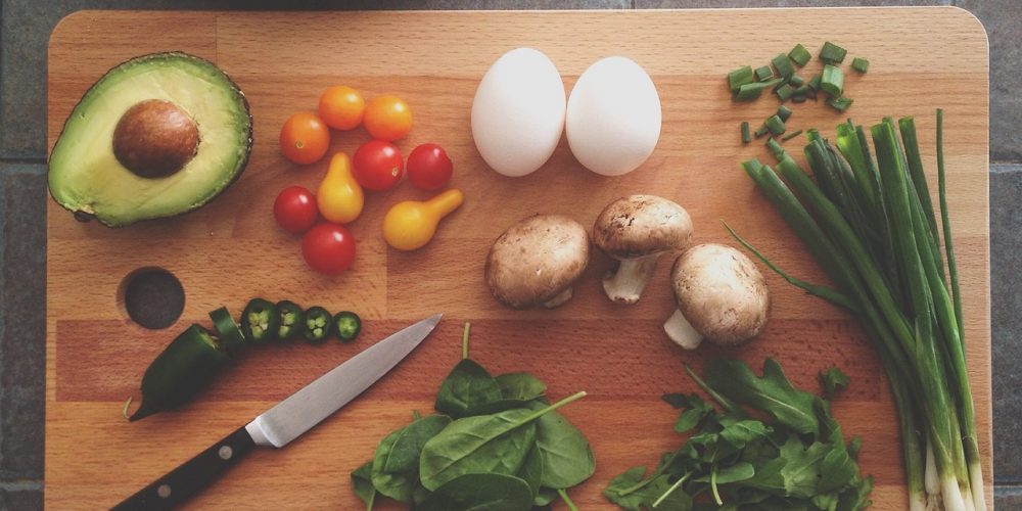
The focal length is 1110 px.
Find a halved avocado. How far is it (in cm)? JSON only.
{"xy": [151, 140], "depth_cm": 46.5}
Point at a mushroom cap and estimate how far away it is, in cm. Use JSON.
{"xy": [537, 260], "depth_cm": 48.9}
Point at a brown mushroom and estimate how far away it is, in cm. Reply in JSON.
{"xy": [638, 240], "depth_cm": 48.5}
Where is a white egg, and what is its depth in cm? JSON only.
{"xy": [518, 112], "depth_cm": 48.4}
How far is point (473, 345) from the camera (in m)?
0.527
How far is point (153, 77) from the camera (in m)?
0.484
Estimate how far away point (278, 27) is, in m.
0.521
